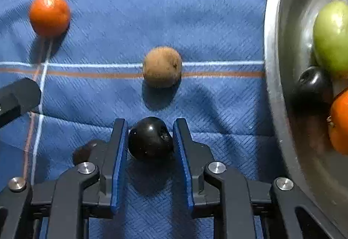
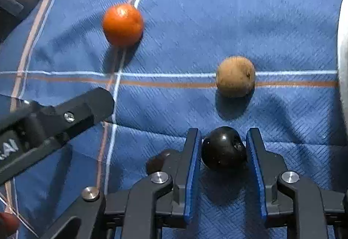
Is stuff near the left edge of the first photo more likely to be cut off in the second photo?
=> No
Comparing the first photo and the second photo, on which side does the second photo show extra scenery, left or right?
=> Left
